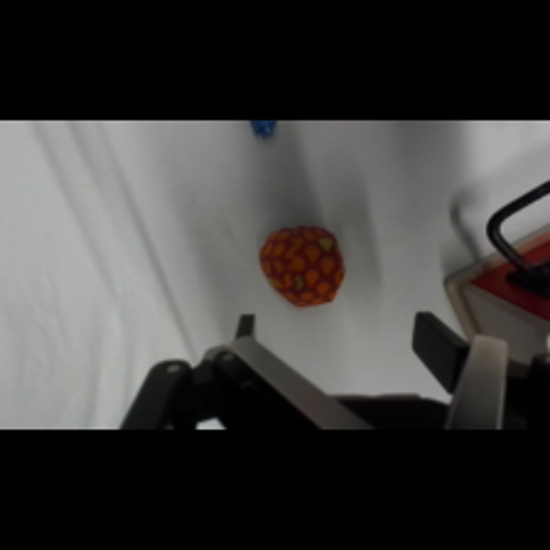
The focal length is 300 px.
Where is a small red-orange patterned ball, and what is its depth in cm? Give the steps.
Position in the image: (303, 266)
Opposite edges: (261, 266), (342, 266)
Size in the image = 342 - 261 = 81 px
True size: about 6.2 cm
Depth = focal length * true size / size in the image = 300 * 6.2 / 81 = 23.0 cm
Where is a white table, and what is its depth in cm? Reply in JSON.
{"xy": [111, 246], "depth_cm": 25.8}
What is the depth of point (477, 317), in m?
0.26
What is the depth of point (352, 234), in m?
0.26
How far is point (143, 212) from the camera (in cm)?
25.1
